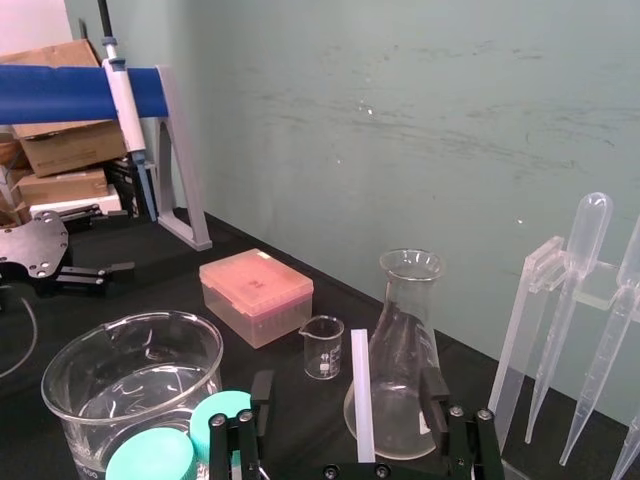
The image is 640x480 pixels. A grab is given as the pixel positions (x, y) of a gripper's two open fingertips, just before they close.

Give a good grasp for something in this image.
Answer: [[289, 350], [353, 351]]

